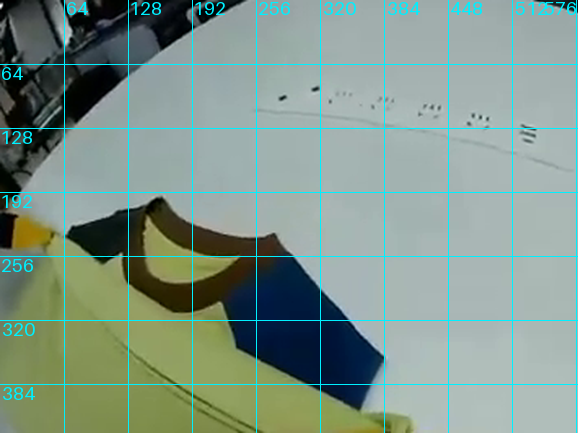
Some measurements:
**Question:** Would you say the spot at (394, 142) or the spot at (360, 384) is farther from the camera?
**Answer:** the spot at (394, 142)

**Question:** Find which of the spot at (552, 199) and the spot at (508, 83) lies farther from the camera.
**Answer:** the spot at (508, 83)

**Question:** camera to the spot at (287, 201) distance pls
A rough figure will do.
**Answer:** about 24 cm

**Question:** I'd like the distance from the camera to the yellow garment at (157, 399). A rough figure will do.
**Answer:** about 16 cm

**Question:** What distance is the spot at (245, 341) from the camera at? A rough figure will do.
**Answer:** about 17 cm

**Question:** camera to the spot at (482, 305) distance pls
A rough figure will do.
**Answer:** about 15 cm

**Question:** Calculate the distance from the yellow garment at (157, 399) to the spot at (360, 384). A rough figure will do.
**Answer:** about 11 cm

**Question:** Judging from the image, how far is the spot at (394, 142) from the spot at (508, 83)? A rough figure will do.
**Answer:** about 16 cm

